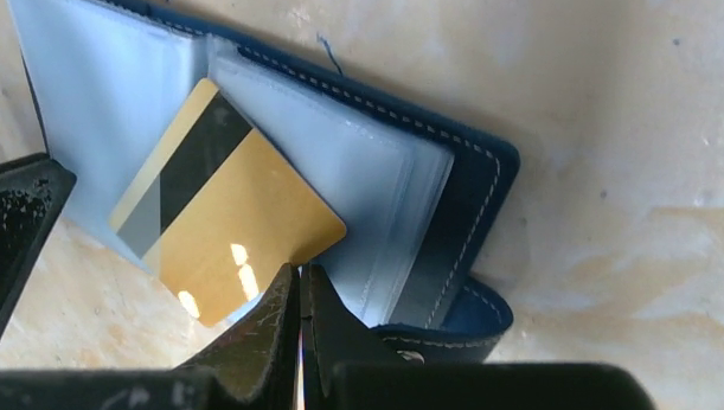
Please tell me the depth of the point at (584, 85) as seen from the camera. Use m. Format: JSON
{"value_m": 0.104}
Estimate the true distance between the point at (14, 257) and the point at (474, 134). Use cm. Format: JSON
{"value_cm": 15.5}
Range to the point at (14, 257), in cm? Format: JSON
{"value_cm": 16.4}
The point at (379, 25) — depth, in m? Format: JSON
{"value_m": 0.115}
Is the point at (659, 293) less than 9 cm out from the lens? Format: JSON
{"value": false}
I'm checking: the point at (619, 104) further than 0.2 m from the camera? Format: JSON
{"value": false}
